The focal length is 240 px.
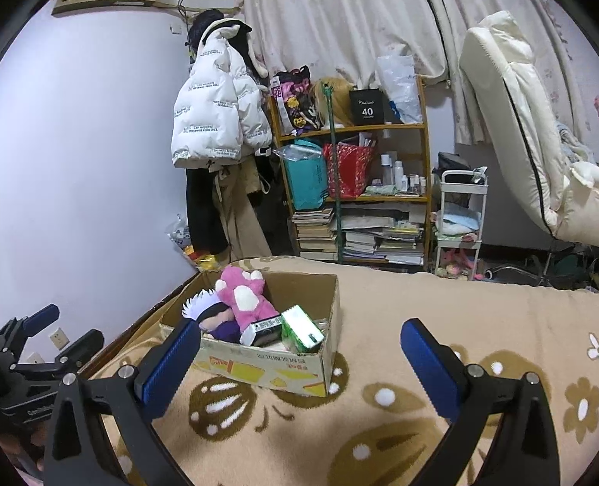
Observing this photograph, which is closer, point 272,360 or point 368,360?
point 272,360

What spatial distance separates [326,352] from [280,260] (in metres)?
0.44

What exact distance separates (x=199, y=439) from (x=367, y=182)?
1.17m

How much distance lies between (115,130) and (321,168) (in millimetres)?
1085

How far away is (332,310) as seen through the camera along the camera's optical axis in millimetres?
282

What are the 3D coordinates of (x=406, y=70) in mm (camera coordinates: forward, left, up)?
(751, -454, 744)

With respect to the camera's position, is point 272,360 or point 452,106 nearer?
point 272,360

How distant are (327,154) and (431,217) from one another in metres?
0.55

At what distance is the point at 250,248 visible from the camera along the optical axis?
128.7cm

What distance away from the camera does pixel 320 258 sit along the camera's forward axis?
1.26 metres

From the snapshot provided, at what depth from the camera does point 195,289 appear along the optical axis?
387 millimetres

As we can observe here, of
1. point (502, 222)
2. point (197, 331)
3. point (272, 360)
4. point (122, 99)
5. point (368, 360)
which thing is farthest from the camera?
point (502, 222)

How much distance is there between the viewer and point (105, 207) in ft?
2.90

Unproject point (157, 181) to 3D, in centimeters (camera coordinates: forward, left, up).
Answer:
(111.4, 77.9, 34.2)

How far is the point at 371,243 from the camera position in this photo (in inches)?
45.32

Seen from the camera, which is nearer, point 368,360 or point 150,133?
point 368,360

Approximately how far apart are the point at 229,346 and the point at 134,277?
44.28 inches

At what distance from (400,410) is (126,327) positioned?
133.1 cm

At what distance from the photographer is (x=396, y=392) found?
26.0 centimetres

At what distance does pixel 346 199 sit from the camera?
1.08 meters

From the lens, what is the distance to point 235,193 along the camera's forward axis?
1.17m

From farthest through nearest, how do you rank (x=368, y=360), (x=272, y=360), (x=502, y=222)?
(x=502, y=222) → (x=368, y=360) → (x=272, y=360)

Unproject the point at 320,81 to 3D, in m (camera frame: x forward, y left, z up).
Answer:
(0.938, -0.097, 0.764)
